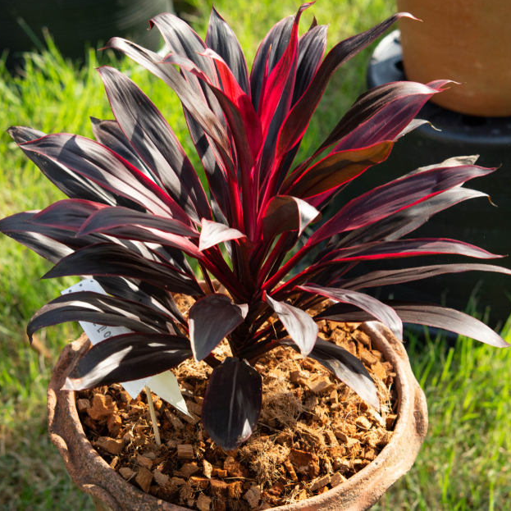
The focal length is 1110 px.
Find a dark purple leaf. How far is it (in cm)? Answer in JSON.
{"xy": [422, 318], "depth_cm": 86.5}
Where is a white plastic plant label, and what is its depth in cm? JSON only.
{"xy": [136, 385], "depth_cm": 87.8}
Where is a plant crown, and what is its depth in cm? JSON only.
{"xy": [237, 216], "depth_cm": 90.1}
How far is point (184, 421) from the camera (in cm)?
97.7
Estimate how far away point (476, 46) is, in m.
1.181
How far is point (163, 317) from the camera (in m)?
0.934
